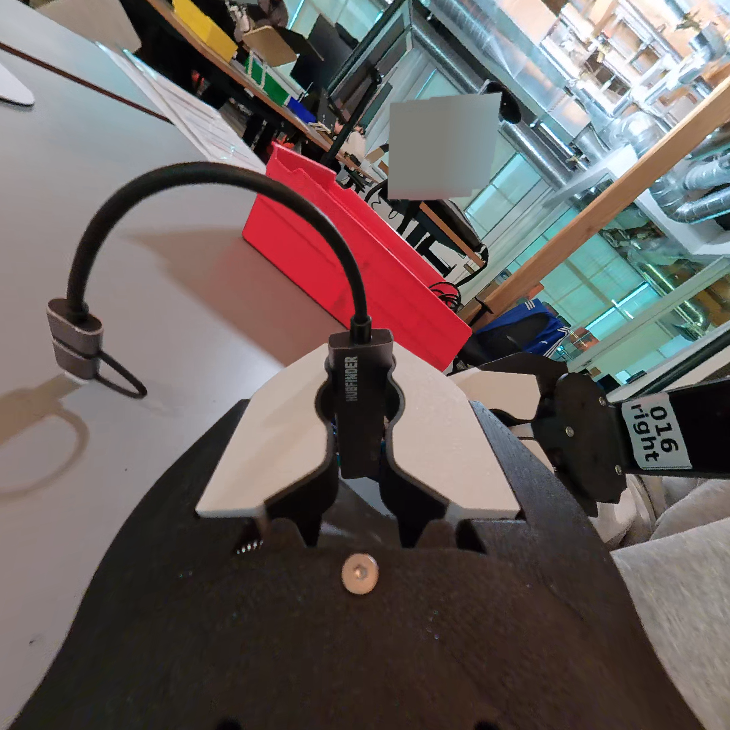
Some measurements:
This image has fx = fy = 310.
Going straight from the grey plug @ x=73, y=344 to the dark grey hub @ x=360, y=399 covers 11.3 cm.
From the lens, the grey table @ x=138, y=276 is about 21.2 cm away.
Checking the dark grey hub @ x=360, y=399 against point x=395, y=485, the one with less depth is point x=395, y=485.
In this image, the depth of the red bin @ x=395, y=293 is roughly 33.9 cm.
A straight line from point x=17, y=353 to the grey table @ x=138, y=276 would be 9.4 cm long.
